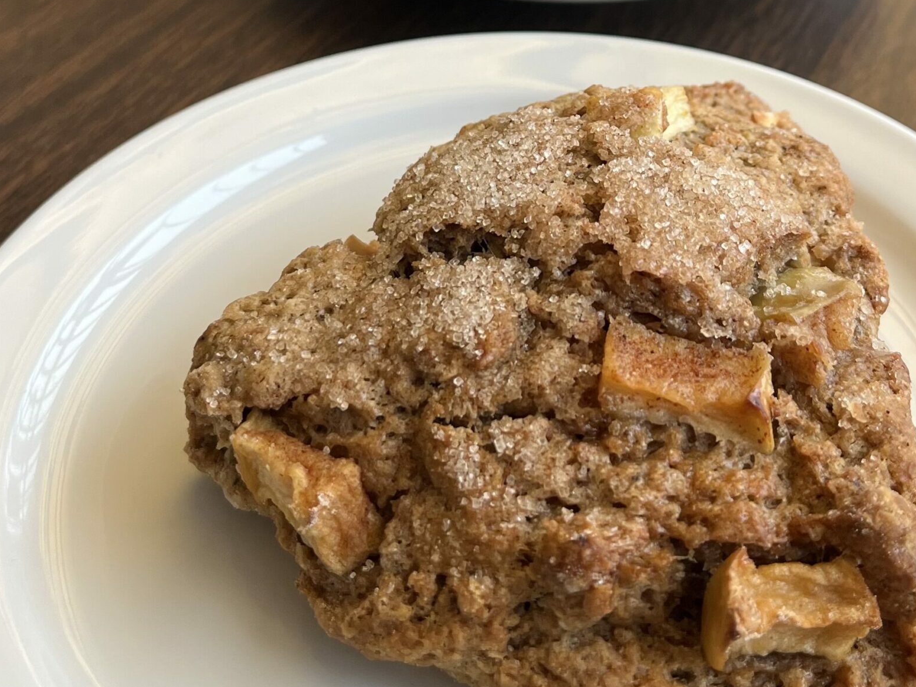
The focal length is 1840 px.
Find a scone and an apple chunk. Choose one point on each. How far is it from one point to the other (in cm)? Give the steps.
Scone: at (606, 439), depth ≈ 25.6 cm
Apple chunk: at (784, 610), depth ≈ 24.4 cm
Gap in the image plane ≈ 3.2 cm
Depth gap = 25.6 - 24.4 = 1.2 cm
Straight-line distance = √(gap in the image plane² + depth gap²) = √(3.2² + 1.2²) = 3.4 cm
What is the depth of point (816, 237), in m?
0.277
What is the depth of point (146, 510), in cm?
27.0
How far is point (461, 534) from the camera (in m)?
0.251
